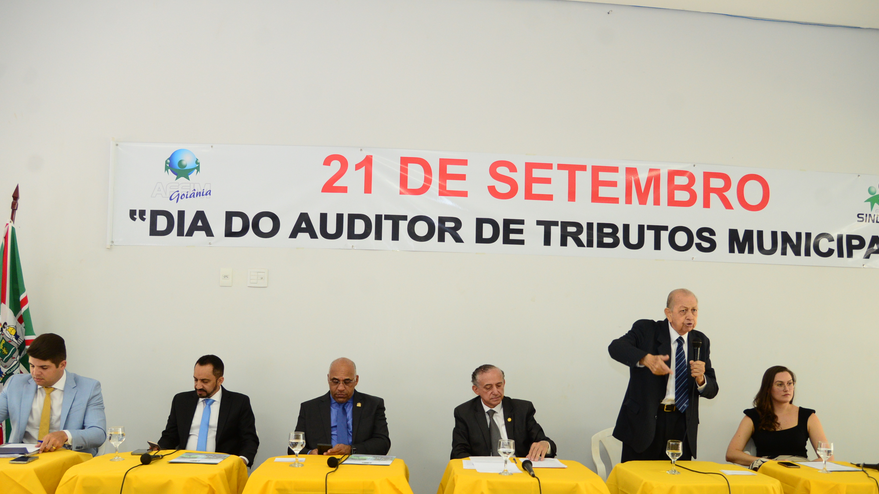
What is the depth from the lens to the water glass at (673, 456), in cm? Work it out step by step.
Edge pixels: (674, 440), (672, 474)
Physical size across the line of sight ≈ 17.2 cm
Apparent size = √((674 − 672)² + (474 − 440)²) = 34 px
Focal length ≈ 690 px
Distance = focal length × physical size ÷ apparent size = 690 × 17.2 ÷ 34 = 349.1 cm
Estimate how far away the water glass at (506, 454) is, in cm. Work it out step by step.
Edge pixels: (506, 439), (506, 475)
Physical size across the line of sight ≈ 17.4 cm
Apparent size = 475 − 439 = 36 px
Distance = focal length × physical size ÷ apparent size = 690 × 17.4 ÷ 36 = 333.5 cm
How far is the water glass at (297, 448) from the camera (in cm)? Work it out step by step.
Edge pixels: (297, 431), (297, 467)
Physical size across the line of sight ≈ 17.7 cm
Apparent size = 467 − 431 = 36 px
Distance = focal length × physical size ÷ apparent size = 690 × 17.7 ÷ 36 = 339.2 cm
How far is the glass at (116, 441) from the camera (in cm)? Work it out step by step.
Edge pixels: (116, 426), (118, 461)
Physical size across the line of sight ≈ 17.2 cm
Apparent size = √((118 − 116)² + (461 − 426)²) = 35 px
Distance = focal length × physical size ÷ apparent size = 690 × 17.2 ÷ 35 = 339.1 cm
